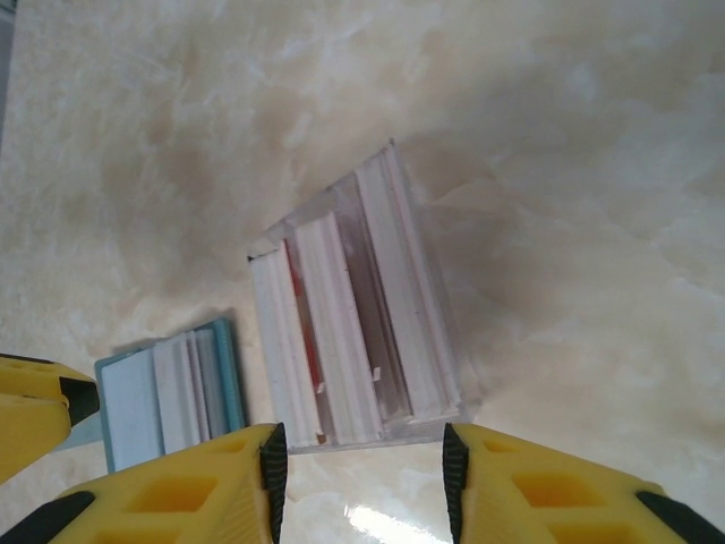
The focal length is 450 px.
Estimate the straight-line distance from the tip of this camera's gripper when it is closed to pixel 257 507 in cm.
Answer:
2.5

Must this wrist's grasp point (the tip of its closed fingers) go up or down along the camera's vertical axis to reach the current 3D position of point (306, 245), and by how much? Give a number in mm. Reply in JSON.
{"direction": "up", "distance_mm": 48}

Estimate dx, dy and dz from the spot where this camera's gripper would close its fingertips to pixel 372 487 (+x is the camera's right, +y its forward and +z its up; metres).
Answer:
(0.004, 0.133, -0.072)

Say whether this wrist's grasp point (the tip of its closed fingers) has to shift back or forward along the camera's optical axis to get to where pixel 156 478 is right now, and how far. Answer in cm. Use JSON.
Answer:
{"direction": "back", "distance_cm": 2.3}

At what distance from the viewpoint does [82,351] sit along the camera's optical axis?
0.403m

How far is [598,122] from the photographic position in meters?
0.180

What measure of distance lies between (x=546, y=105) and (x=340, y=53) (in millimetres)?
127

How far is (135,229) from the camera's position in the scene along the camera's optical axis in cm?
36.7

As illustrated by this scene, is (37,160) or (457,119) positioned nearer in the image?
(457,119)

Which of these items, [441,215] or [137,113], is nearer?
[441,215]

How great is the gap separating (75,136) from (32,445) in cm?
38.3

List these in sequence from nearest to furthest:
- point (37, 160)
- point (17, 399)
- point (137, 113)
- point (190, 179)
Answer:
point (17, 399) → point (190, 179) → point (137, 113) → point (37, 160)

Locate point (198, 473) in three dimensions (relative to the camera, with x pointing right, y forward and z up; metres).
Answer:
(-0.026, 0.070, -0.031)

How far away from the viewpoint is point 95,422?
1.252ft

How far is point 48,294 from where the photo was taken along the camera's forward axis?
0.449 m

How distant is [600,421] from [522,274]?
0.214ft

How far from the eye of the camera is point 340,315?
0.531 feet

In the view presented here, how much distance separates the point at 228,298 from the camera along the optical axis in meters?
0.297

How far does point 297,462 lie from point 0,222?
0.519m

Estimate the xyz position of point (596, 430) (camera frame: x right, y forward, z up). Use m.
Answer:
(0.092, 0.173, -0.060)

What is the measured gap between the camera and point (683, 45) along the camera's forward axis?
6.54 inches

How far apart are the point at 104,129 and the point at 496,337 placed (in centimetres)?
40.0

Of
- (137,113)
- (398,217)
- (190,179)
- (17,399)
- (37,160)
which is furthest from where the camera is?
(37,160)

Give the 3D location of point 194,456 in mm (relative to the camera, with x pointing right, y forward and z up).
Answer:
(-29, 75, -31)

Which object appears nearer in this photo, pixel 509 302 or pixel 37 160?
pixel 509 302

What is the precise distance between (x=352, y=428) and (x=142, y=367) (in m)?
0.235

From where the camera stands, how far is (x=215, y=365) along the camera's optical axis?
0.281 m
